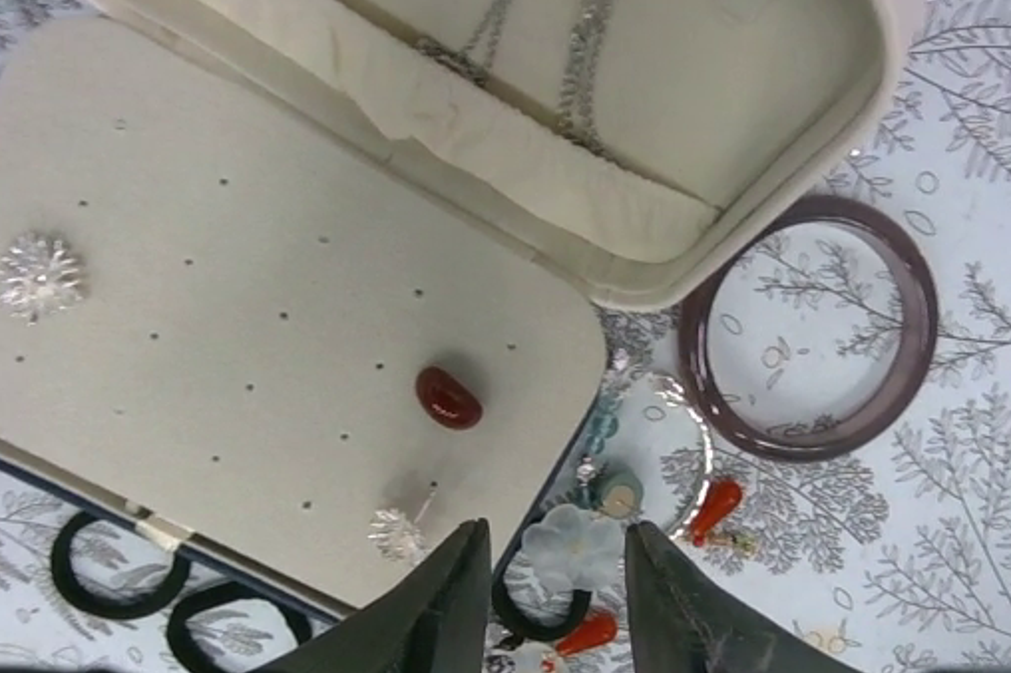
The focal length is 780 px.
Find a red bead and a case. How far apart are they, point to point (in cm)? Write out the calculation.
Red bead: pixel (450, 405), depth ≈ 19.2 cm
Case: pixel (305, 216), depth ≈ 18.3 cm
Offset across the image ≈ 5.5 cm
Depth offset = 19.2 - 18.3 = 0.9 cm
Distance = √(offset across the image² + depth offset²) = √(5.5² + 0.9²) = 5.6 cm
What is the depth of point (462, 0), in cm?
15.1
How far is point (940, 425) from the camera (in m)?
0.245
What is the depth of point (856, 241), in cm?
22.9
